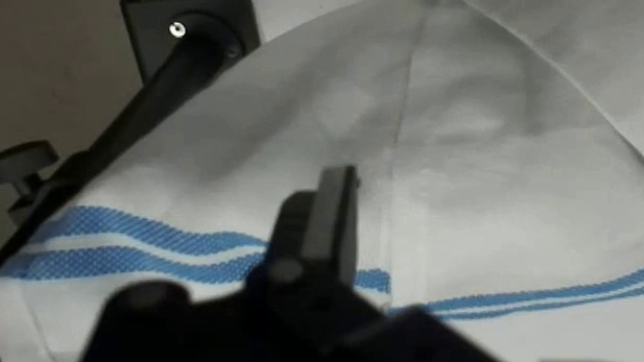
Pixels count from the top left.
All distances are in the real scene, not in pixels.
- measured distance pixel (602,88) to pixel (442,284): 3.2 inches
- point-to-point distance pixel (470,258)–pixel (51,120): 59.8 inches
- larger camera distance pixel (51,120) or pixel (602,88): Pixel (51,120)
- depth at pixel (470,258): 9.5 inches
